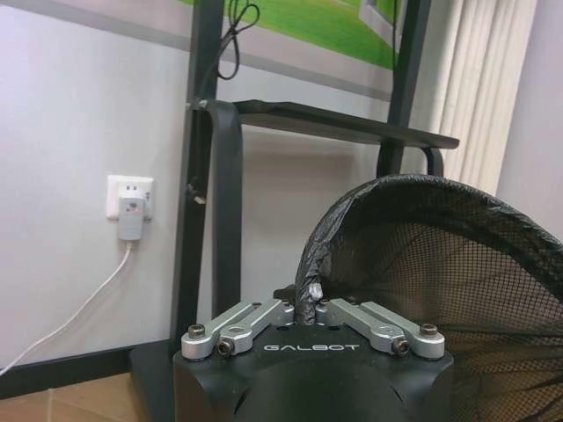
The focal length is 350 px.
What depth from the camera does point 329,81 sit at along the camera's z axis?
871mm

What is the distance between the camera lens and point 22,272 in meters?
0.624

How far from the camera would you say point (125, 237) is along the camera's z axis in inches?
26.39

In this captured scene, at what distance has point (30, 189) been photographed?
0.603 meters

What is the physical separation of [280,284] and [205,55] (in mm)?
592

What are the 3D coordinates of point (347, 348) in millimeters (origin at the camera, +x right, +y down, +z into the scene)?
(25, 53, 138)

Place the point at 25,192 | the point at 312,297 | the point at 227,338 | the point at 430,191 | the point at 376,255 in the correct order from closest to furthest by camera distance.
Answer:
the point at 227,338 < the point at 312,297 < the point at 430,191 < the point at 376,255 < the point at 25,192

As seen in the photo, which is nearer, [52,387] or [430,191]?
[430,191]

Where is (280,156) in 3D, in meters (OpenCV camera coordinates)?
(-0.010, -0.147, 0.847)

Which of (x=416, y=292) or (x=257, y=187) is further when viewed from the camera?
(x=257, y=187)

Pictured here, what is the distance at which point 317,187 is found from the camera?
36.49 inches

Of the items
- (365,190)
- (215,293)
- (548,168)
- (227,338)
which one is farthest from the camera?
(548,168)

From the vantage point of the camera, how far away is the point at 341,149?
3.089ft

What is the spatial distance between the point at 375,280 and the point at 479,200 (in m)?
0.100

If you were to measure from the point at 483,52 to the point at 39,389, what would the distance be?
1314 millimetres

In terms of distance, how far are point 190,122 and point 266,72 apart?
285mm

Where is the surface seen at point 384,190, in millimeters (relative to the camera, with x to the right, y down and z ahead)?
(70, -18, 240)

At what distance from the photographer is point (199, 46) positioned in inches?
22.20

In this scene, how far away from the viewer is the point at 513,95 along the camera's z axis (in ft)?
3.420

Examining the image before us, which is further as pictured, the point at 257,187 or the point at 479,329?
the point at 257,187

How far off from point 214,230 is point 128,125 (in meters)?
0.324

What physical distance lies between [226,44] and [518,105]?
98.5 centimetres

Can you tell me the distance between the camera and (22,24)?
549 mm
